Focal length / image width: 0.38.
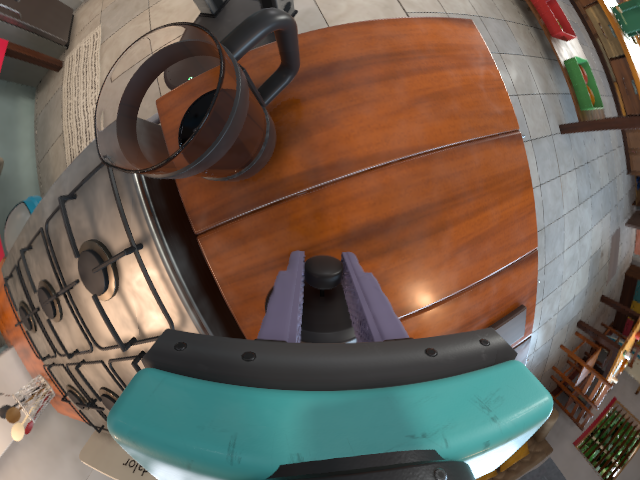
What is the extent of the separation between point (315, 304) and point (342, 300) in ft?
0.077

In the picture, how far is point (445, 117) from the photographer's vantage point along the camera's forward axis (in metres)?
0.258

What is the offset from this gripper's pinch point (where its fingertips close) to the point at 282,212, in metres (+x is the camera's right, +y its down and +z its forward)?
(-0.046, -0.053, 0.072)

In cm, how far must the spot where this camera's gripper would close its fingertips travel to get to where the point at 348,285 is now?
4.8

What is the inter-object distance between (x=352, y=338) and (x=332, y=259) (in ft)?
0.208

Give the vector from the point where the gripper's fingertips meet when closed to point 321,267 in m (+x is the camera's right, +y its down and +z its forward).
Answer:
(-0.001, -0.001, -0.028)

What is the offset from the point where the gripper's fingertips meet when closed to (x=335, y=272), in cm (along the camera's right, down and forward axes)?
(0.9, 0.3, -3.0)

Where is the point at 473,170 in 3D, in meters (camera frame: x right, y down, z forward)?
(0.210, -0.095, 0.274)

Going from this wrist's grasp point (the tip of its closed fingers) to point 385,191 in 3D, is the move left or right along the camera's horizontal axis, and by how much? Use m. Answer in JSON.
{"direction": "right", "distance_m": 0.076}

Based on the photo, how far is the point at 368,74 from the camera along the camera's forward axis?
0.245 meters

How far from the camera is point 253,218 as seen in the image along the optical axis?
0.279 m

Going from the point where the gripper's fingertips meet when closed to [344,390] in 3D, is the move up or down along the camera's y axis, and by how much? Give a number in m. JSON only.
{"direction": "down", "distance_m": 0.019}

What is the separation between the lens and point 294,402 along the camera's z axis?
50 mm

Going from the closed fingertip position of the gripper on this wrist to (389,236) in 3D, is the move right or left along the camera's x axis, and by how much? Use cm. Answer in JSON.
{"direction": "right", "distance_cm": 8.4}

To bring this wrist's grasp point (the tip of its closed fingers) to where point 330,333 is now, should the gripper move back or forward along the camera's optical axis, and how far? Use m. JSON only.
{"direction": "back", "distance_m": 0.042}

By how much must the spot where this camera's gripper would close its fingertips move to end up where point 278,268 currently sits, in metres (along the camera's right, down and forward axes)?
(-0.054, 0.014, 0.086)

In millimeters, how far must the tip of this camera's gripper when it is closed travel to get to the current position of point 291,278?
64

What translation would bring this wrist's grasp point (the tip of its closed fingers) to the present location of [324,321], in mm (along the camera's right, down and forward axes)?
(1, 40, -32)

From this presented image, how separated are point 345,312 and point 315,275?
41mm

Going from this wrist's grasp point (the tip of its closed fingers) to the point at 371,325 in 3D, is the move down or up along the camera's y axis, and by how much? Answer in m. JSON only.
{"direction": "down", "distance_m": 0.017}
